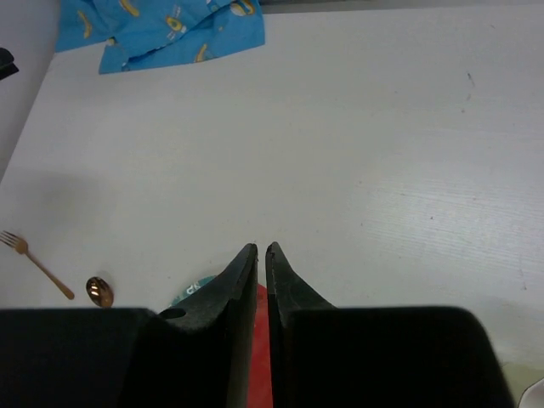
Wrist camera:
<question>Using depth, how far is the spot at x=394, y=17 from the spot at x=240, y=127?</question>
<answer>Approximately 29.2 centimeters.</answer>
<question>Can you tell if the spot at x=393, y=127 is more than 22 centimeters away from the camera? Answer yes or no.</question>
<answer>Yes.</answer>
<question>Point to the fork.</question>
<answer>x=38, y=263</answer>
